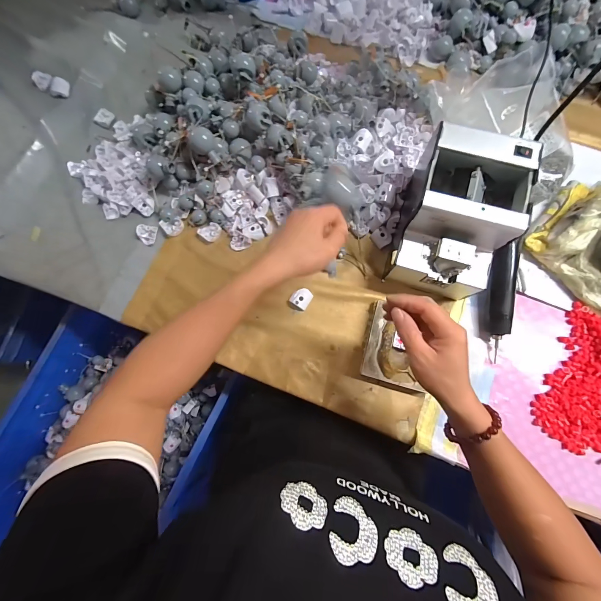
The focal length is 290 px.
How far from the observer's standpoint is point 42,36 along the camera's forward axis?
67.4 cm

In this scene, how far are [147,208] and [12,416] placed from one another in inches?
22.24

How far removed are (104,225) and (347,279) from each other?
0.436 metres

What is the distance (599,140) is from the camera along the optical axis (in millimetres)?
547

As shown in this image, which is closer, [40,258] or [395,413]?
[395,413]

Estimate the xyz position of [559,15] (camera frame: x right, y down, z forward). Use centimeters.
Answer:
(47.5, -52.2, 53.4)

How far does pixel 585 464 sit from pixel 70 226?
90.3cm

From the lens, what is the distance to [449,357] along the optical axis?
0.897 ft

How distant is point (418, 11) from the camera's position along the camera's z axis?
592 millimetres

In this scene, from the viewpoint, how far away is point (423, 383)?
0.924 ft

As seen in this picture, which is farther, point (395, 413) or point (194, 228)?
point (194, 228)

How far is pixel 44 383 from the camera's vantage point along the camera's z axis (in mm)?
663

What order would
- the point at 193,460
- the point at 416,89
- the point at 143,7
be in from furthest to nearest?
1. the point at 143,7
2. the point at 193,460
3. the point at 416,89

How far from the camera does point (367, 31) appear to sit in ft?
1.960

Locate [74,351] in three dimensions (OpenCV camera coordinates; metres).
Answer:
(-0.539, 0.121, 0.694)

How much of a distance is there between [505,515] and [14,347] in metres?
1.287

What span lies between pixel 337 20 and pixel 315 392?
29.36 inches

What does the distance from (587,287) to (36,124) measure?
1.034 metres

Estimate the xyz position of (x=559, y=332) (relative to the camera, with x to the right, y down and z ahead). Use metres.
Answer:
(0.407, 0.050, 0.458)

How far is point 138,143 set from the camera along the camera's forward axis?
511 millimetres

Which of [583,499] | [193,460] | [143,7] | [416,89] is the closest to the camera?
[583,499]

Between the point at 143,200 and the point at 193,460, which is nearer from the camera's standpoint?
the point at 143,200

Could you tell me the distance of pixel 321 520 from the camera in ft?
0.648
